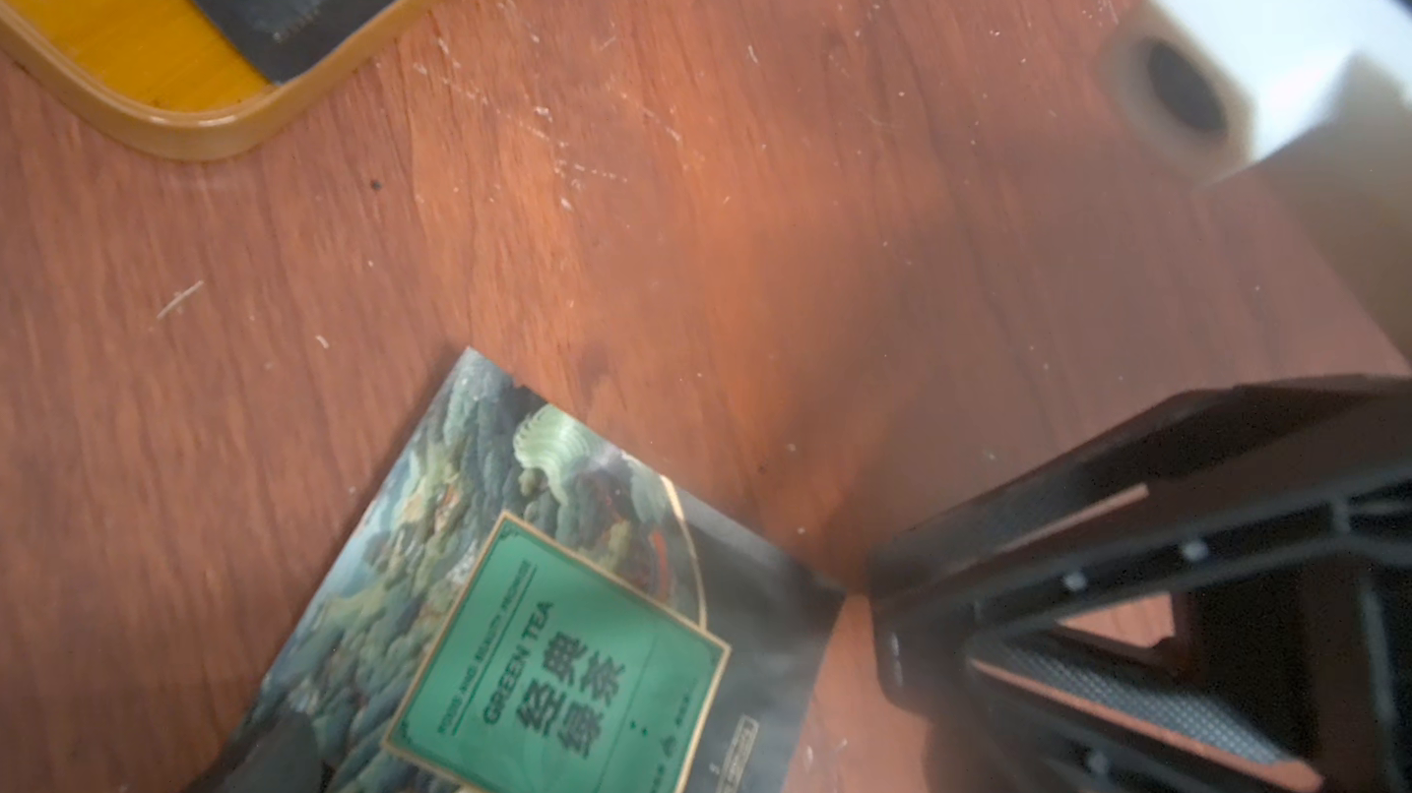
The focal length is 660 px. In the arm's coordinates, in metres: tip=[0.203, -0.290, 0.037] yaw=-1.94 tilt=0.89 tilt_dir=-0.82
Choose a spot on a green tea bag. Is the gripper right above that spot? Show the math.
Green tea bag: at (556, 669)
Where the gripper would land: (557, 704)
Offset right in the image ~ 0.000 m
Offset up in the image ~ 0.005 m
Image right, in the arm's axes = (cos(yaw), sin(yaw)) = (cos(-1.94), sin(-1.94)) = (-0.361, -0.933)
Image up, in the arm's axes = (-sin(yaw), cos(yaw)) = (0.933, -0.361)
Move = offset right * image right + offset up * image up = 0.000 * (-0.361, -0.933) + 0.005 * (0.933, -0.361) = (0.005, -0.002) m
Goal = tip + move = (0.203, -0.290) + (0.005, -0.002) = (0.208, -0.292) m
Distance to move = sqrt(0.005**2 + (-0.002)**2) = 0.005 m
Lined up (within 0.02 m)? 0.005 < 0.02, so yes
